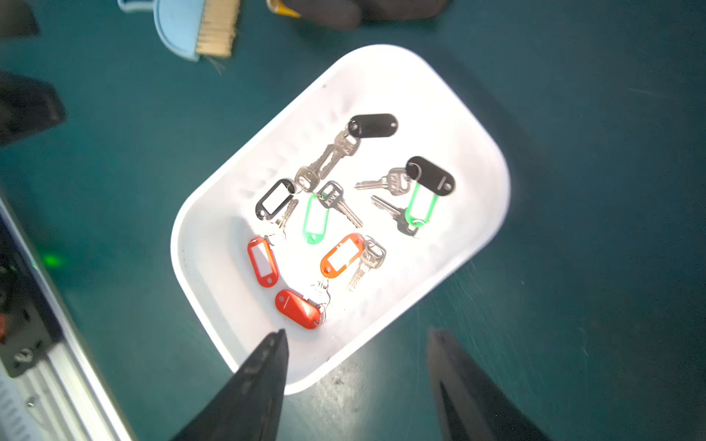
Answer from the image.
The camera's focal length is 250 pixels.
In the image, which direction should the green tag @ 317,213 be nudged to increase its distance from the black tag @ 432,176, left or right?
left
If the robot visits the green tag @ 317,213 first and then the black tag @ 432,176, which way does it travel between them, right or left?
right
